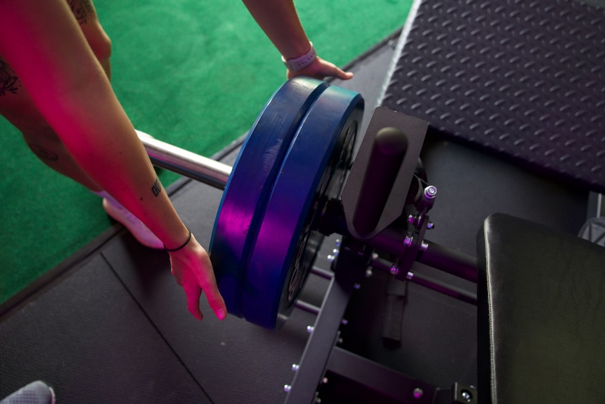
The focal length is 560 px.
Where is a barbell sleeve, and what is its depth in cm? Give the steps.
Pixel: (185, 162)
Edges: (137, 134), (227, 179)
Apparent size = √((227 − 137)² + (179 − 134)²) = 101 px
True size ≈ 19.5 cm
Distance = focal length × true size ÷ apparent size = 560 × 19.5 ÷ 101 = 108.1 cm
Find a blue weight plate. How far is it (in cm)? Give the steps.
Pixel: (299, 206)
Edges: (256, 323), (342, 90)
Apparent size = √((342 − 256)² + (323 − 90)²) = 248 px
True size ≈ 41.6 cm
Distance = focal length × true size ÷ apparent size = 560 × 41.6 ÷ 248 = 93.9 cm
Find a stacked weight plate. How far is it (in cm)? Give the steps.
Pixel: (283, 198)
Edges: (239, 316), (322, 81)
Apparent size = √((322 − 239)² + (316 − 81)²) = 249 px
True size ≈ 41.5 cm
Distance = focal length × true size ÷ apparent size = 560 × 41.5 ÷ 249 = 93.3 cm
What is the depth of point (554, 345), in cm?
92.9
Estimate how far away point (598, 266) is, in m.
1.01
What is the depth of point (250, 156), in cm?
93.6
